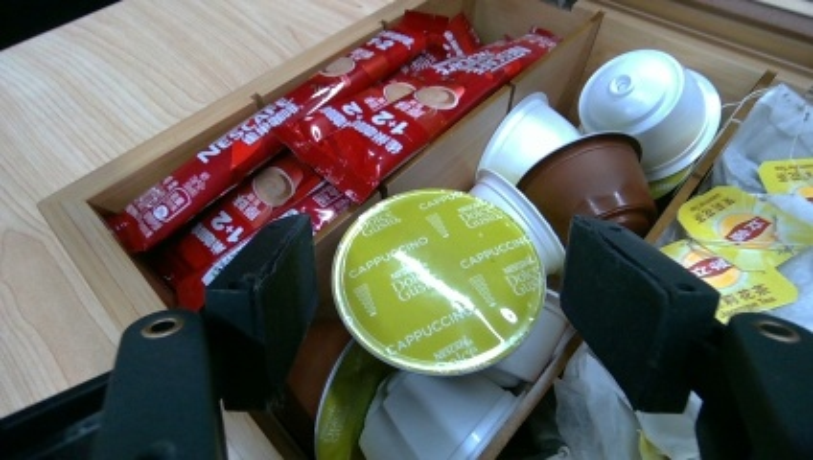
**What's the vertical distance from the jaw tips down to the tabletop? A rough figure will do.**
0.08m

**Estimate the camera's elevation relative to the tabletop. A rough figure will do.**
0.17m

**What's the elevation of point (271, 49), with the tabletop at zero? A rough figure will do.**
0.00m

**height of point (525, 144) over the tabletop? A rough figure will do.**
0.06m

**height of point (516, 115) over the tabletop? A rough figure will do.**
0.06m

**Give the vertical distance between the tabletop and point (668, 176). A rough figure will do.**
0.05m

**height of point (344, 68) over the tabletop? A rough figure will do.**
0.08m

